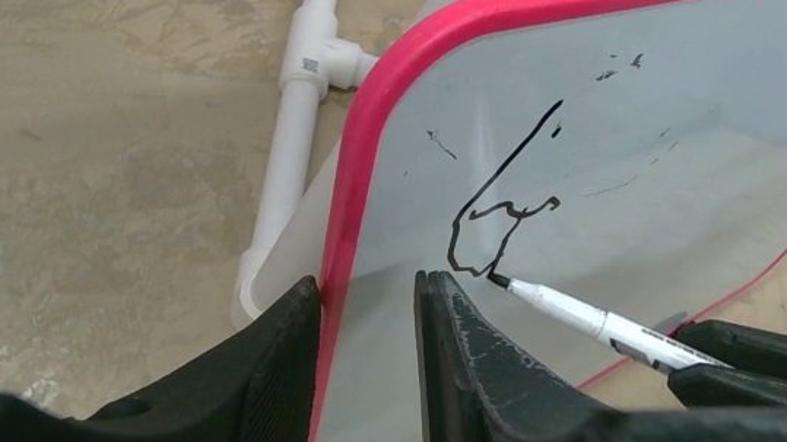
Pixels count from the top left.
How far left or right should I steer the arm to line up with the whiteboard near [600, 152]?
0.060 metres right
Give me the side offset to the marker near [635, 342], measured from the fingertips.
0.072 metres right
